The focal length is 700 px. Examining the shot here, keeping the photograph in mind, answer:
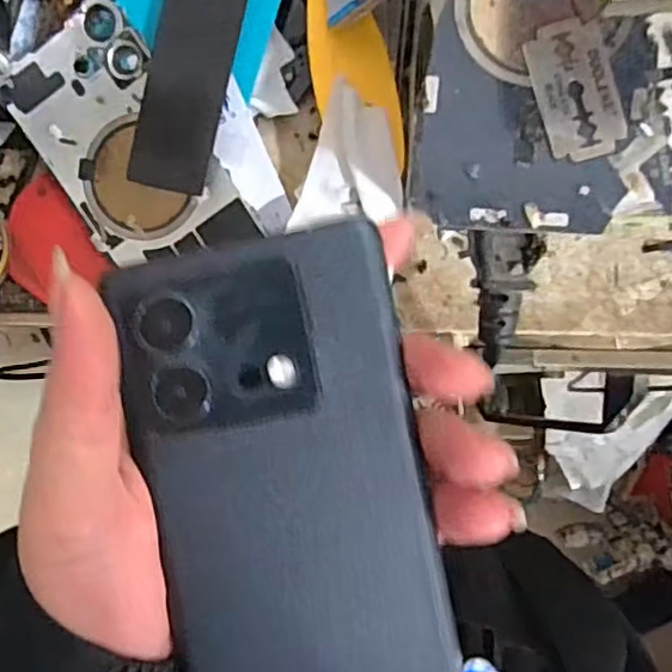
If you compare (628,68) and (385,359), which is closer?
(385,359)

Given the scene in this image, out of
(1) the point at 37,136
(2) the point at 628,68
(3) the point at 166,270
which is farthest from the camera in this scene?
(1) the point at 37,136

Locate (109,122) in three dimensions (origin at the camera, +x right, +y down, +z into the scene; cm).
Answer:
(-10.1, -9.2, 29.9)

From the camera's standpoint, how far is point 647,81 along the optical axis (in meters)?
0.239

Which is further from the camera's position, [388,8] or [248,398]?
[388,8]

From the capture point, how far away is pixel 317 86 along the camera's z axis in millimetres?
297

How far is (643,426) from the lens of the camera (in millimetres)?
956

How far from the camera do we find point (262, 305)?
0.183 m

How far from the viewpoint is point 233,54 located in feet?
0.970

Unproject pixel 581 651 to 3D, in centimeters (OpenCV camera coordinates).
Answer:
(10.1, 13.6, 31.7)

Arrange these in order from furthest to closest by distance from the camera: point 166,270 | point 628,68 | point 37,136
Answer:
point 37,136
point 628,68
point 166,270

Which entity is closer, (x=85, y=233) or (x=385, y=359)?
(x=385, y=359)

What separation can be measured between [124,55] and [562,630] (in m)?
0.311

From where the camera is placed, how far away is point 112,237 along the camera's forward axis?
304 millimetres

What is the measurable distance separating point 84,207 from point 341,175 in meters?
0.113

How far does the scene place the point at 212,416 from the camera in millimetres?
184

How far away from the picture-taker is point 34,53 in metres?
0.292

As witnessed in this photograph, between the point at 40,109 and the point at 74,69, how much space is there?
0.89 inches

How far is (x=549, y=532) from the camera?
3.970 feet

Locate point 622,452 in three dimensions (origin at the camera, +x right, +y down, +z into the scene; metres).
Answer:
(0.356, 0.156, 0.989)

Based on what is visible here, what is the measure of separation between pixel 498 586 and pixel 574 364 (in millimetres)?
114

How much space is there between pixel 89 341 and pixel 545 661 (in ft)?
0.814

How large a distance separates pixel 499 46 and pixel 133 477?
0.173 metres
